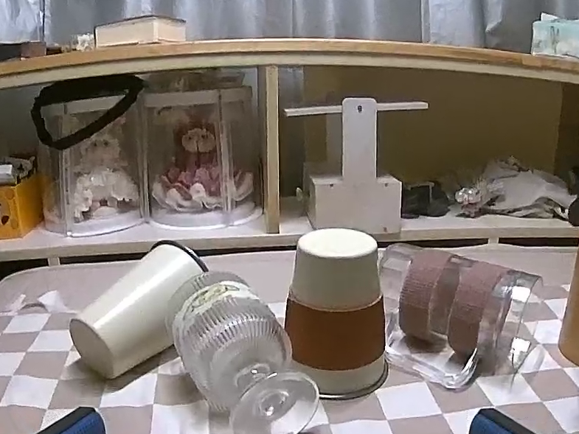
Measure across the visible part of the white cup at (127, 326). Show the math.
True size ≈ 12.3 cm
Endpoints: (85, 363), (202, 261)
Size in the image = √((202 − 85)² + (363 − 261)²) = 155 px
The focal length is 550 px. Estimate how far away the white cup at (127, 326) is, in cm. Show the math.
Distance from the camera = focal length × true size ÷ size in the image = 550 × 12.3 ÷ 155 = 43.6 cm
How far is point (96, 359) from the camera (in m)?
0.40
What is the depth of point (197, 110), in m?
0.82
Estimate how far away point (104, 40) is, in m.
0.72
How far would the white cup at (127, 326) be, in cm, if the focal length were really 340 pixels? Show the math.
Distance from the camera = focal length × true size ÷ size in the image = 340 × 12.3 ÷ 155 = 27.0 cm
